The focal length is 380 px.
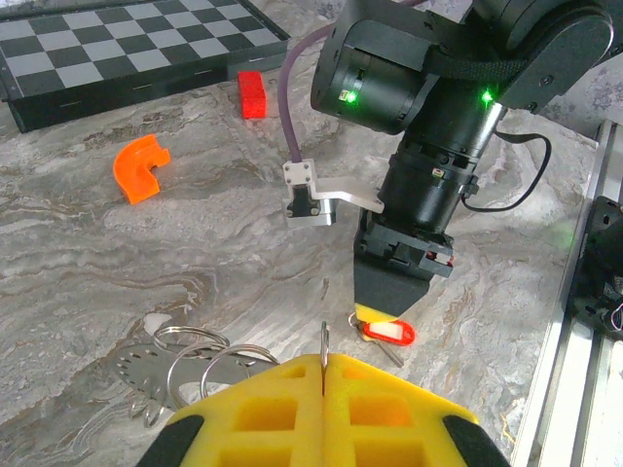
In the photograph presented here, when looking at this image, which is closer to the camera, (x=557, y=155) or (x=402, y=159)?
(x=402, y=159)

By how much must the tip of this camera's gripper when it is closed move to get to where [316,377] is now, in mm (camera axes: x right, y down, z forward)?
(-1, -6, -16)

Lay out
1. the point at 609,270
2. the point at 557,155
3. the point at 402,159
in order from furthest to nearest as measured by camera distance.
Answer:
1. the point at 557,155
2. the point at 609,270
3. the point at 402,159

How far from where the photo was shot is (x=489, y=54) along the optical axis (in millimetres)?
214

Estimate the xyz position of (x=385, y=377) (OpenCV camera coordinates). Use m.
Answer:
(0.014, 0.029, 0.077)

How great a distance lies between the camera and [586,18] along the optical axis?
0.566 feet

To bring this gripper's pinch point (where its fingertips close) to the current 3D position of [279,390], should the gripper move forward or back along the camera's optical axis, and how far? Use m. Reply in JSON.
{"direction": "back", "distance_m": 0.020}

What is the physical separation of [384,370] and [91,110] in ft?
1.41

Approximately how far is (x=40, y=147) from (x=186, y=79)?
18.6 centimetres

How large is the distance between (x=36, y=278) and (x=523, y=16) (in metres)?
0.39

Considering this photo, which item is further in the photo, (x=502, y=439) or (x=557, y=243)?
(x=557, y=243)

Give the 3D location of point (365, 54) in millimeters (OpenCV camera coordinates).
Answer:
(27, -99, 209)

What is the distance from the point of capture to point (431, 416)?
63 mm

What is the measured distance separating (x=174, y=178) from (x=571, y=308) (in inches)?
16.98

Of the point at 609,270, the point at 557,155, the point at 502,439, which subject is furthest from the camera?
the point at 557,155

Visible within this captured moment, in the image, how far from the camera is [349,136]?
493 mm

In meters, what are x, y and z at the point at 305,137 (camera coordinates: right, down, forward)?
(-0.014, -0.121, 0.480)

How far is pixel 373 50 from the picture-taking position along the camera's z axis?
0.680 feet

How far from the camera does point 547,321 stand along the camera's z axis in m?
0.37

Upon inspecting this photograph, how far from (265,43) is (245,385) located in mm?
542

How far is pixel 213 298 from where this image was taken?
1.098ft

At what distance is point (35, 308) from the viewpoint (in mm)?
307

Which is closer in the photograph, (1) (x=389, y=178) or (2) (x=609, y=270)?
(1) (x=389, y=178)

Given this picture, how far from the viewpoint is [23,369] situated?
0.28m

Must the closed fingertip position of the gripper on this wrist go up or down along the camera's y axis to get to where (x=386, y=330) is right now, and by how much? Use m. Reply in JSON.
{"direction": "down", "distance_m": 0.049}

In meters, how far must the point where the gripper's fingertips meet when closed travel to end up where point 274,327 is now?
0.24

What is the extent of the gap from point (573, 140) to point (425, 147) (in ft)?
1.50
